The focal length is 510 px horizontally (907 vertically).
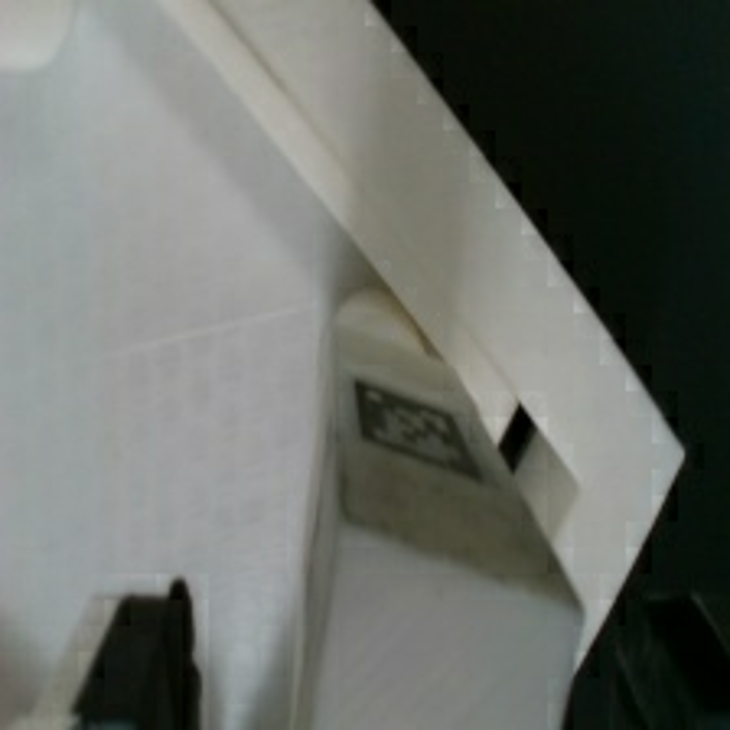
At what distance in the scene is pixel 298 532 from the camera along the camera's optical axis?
161 millimetres

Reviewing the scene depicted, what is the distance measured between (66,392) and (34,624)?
0.151 ft

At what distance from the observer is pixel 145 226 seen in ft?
0.481

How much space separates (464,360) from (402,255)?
21mm

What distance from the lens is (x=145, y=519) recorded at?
159 mm

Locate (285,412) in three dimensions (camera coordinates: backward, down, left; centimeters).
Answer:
(-15.5, 0.9, 2.6)

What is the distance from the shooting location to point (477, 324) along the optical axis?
4.91 inches

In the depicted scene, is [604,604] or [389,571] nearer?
[389,571]

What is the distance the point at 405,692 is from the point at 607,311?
0.117 meters

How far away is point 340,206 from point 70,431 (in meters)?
0.095

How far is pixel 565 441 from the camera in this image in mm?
130

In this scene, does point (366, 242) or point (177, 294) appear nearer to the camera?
point (366, 242)

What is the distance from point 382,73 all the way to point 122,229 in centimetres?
8.1

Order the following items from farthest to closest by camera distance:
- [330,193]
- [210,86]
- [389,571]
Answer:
[210,86]
[330,193]
[389,571]

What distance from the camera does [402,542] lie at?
0.063m

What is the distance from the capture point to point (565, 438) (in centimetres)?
13.0

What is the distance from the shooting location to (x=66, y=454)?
15.6 centimetres

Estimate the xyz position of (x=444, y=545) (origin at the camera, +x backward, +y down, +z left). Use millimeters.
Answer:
(-66, 13, -10)

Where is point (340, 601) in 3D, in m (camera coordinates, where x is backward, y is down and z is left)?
(-0.062, 0.016, 0.004)

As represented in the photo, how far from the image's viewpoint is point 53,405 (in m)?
0.153

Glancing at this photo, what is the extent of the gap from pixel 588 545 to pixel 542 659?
7.7cm

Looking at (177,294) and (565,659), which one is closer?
(565,659)

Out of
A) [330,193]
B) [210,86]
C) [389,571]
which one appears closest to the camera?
[389,571]
